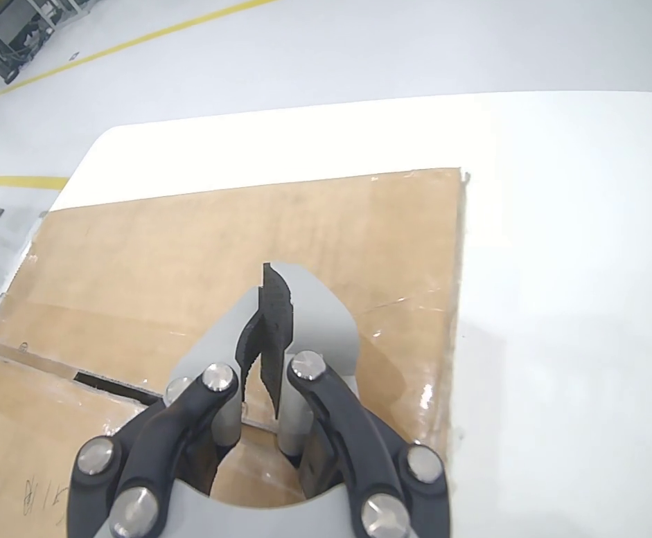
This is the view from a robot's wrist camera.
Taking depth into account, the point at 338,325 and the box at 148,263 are 13.8 centimetres apart.
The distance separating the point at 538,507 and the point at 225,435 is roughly 23.2 centimetres.
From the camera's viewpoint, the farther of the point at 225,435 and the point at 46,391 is the point at 46,391.
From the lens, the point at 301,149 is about 42.3 centimetres away.
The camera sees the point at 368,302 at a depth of 13.2 centimetres.
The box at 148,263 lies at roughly 18.1 centimetres from the camera.
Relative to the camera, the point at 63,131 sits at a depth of 220.1 centimetres.
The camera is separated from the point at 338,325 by 9.7 centimetres.
